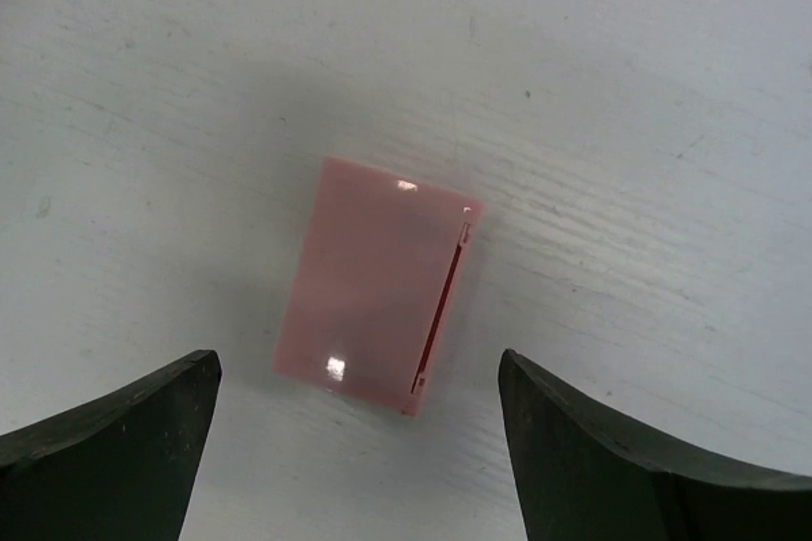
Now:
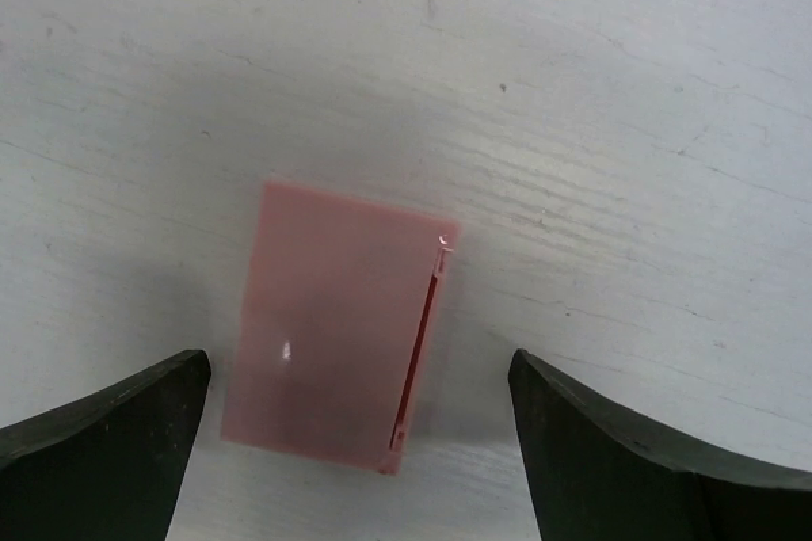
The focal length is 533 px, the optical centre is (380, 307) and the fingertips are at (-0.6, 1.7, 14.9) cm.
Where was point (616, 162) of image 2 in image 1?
[621, 161]
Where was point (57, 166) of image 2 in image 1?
[163, 140]
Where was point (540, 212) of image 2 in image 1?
[553, 200]
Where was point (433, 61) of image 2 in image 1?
[470, 70]
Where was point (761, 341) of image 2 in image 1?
[748, 327]
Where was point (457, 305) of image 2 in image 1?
[477, 275]
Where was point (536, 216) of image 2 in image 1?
[550, 203]
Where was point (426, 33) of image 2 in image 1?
[466, 47]
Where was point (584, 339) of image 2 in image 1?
[588, 314]
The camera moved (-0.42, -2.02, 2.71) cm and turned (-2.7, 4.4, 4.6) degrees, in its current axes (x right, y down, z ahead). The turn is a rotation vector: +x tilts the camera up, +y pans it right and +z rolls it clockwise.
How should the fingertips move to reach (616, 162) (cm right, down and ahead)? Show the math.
In image 1: (621, 161)
Lens distortion: small
With the camera's turn undone = (621, 161) rotated by (2.7, -4.4, -4.6) degrees = (563, 121)
Disparity in x = 563 − 616 = -53 px
Pixels from centre = 563 − 380 = 183 px
Depth = (focal length × move right − pixels from centre × move ahead) ÷ disparity = (533 × (-0.42) − 183 × 2.71) ÷ (-53) = (-223.86 − 495.93) ÷ (-53) = -719.79 ÷ (-53) = 13.6 cm
Right of the camera = (x − centre x) × depth ÷ focal length = (616 − 380) × 13.6 ÷ 533 = 6.0 cm
Down from the camera = (y − centre y) × depth ÷ focal length = (162 − 307) × 13.6 ÷ 533 = -3.7 cm
From the fingertips = (right, down, depth) − fingertips = (6.0, -3.7, 13.6) − (-0.6, 1.7, 14.9) = (6.6, -5.4, -1.3) cm
If I closed now, would that point be between the fingertips? no
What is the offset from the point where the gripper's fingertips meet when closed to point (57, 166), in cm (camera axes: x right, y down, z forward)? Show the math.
In image 1: (163, 140)
Lens distortion: small
With the camera's turn undone = (163, 140) rotated by (2.7, -4.4, -4.6) degrees = (95, 126)
Disparity in y = 126 − 166 = -40 px
Pixels from centre = 126 − 307 = -181 px
Depth = (focal length × move down − pixels from centre × move ahead) ÷ disparity = (533 × (-2.02) − (-181) × 2.71) ÷ (-40) = (-1076.66 − (-490.51)) ÷ (-40) = -586.15 ÷ (-40) = 14.7 cm
Right of the camera = (x − centre x) × depth ÷ focal length = (57 − 380) × 14.7 ÷ 533 = -8.9 cm
Down from the camera = (y − centre y) × depth ÷ focal length = (166 − 307) × 14.7 ÷ 533 = -3.9 cm
From the fingertips = (right, down, depth) − fingertips = (-8.9, -3.9, 14.7) − (-0.6, 1.7, 14.9) = (-8.3, -5.6, -0.2) cm
If I closed now, would that point be between the fingertips? no
